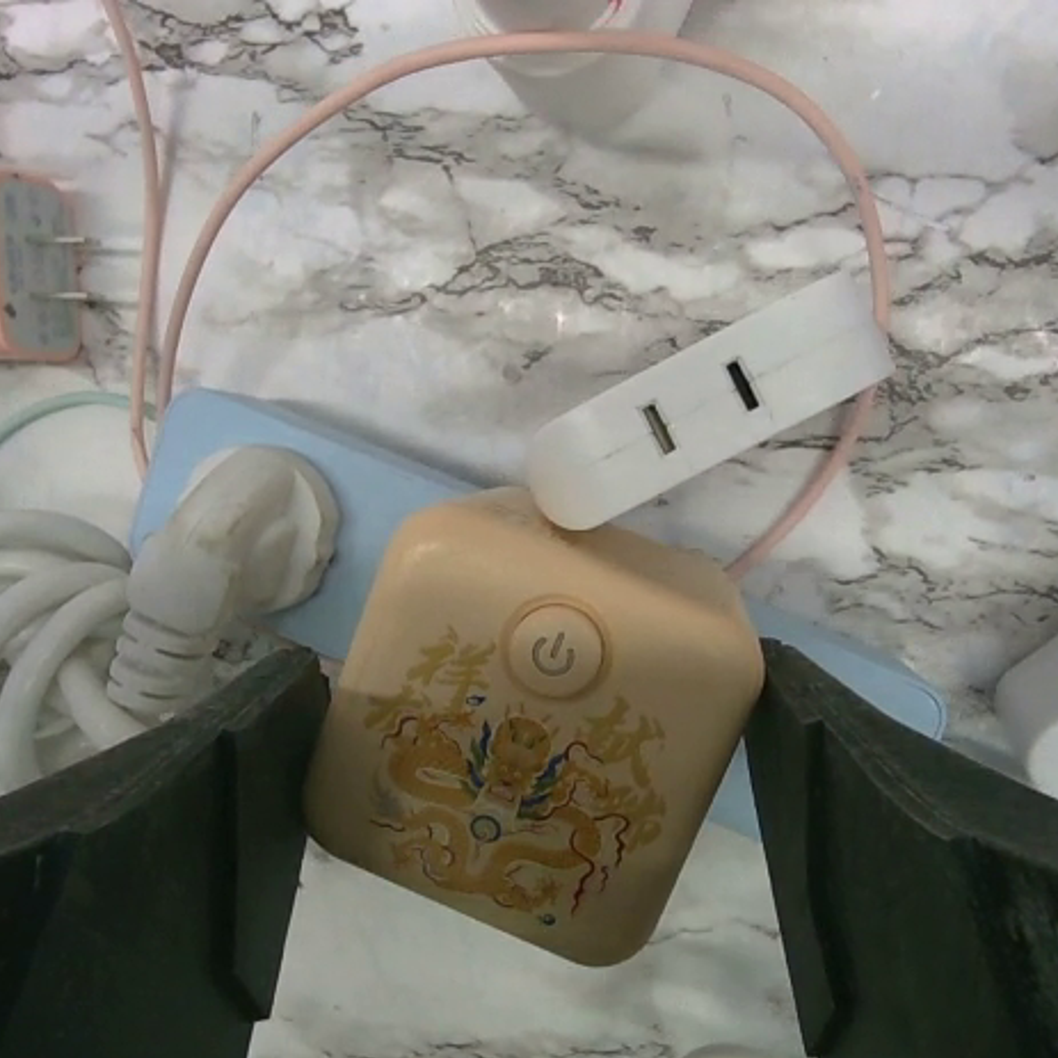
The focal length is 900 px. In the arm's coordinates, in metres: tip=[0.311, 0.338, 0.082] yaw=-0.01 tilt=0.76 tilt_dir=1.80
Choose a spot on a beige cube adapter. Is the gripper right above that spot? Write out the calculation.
Beige cube adapter: pixel (549, 686)
Going straight down, the gripper lands at: (536, 671)
Error right in the picture ≈ 0.009 m
Error up in the picture ≈ 0.006 m
Picture right, in the arm's axes = (cos(yaw), sin(yaw)) = (cos(-0.01), sin(-0.01)) = (1.000, -0.010)
Picture up, in the arm's axes = (-sin(yaw), cos(yaw)) = (0.010, 1.000)
Move = error right × picture right + error up × picture up = 0.009 × (1.000, -0.010) + 0.006 × (0.010, 1.000) = (0.009, 0.006) m
New position = tip + move = (0.311, 0.338) + (0.009, 0.006) = (0.320, 0.344) m
Distance to move = √(0.009² + 0.006²) = 0.011 m
Lined up (within 0.02 m)? 0.011 < 0.02, so yes
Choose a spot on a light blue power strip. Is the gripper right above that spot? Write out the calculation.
Light blue power strip: pixel (380, 490)
Going straight down, the gripper lands at: (536, 671)
Error right in the picture ≈ -0.043 m
Error up in the picture ≈ 0.028 m
Picture right, in the arm's axes = (cos(yaw), sin(yaw)) = (cos(-0.01), sin(-0.01)) = (1.000, -0.010)
Picture up, in the arm's axes = (-sin(yaw), cos(yaw)) = (0.010, 1.000)
Move = error right × picture right + error up × picture up = -0.043 × (1.000, -0.010) + 0.028 × (0.010, 1.000) = (-0.043, 0.028) m
New position = tip + move = (0.311, 0.338) + (-0.043, 0.028) = (0.268, 0.366) m
Distance to move = √((-0.043)² + 0.028²) = 0.051 m
Lined up (within 0.02 m)? 0.051 ≥ 0.02, so no
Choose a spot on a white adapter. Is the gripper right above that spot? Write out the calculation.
White adapter: pixel (807, 353)
Going straight down, the gripper lands at: (536, 671)
Error right in the picture ≈ 0.042 m
Error up in the picture ≈ 0.048 m
Picture right, in the arm's axes = (cos(yaw), sin(yaw)) = (cos(-0.01), sin(-0.01)) = (1.000, -0.010)
Picture up, in the arm's axes = (-sin(yaw), cos(yaw)) = (0.010, 1.000)
Move = error right × picture right + error up × picture up = 0.042 × (1.000, -0.010) + 0.048 × (0.010, 1.000) = (0.042, 0.048) m
New position = tip + move = (0.311, 0.338) + (0.042, 0.048) = (0.353, 0.386) m
Distance to move = √(0.042² + 0.048²) = 0.064 m
Lined up (within 0.02 m)? 0.064 ≥ 0.02, so no
